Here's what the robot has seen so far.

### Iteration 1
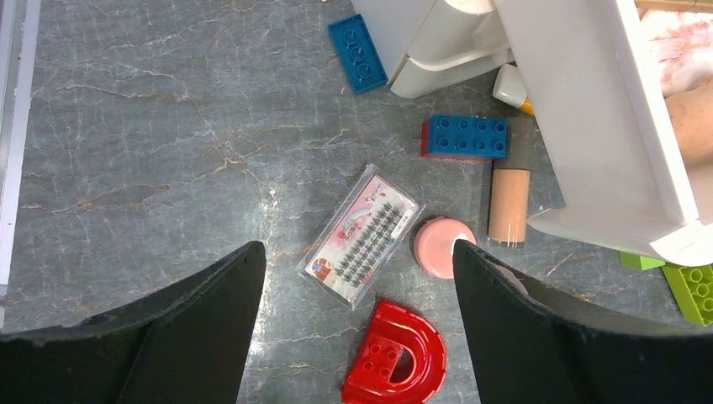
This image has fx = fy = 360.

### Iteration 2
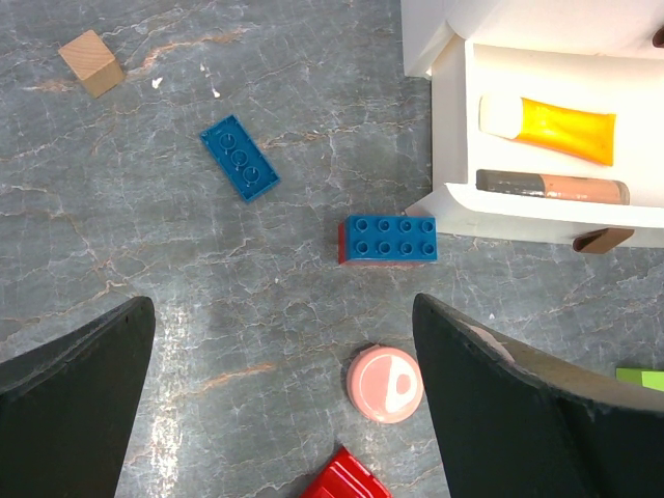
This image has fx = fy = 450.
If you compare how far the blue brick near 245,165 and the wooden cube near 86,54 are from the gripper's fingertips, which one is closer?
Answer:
the blue brick
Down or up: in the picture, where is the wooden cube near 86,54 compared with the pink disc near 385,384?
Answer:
up
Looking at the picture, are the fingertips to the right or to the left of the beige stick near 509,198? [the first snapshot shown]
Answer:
left
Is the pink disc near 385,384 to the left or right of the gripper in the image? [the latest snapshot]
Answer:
right
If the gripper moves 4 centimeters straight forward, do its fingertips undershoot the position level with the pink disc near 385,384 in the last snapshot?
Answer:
yes
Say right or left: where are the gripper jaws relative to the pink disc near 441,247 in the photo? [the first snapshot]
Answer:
left
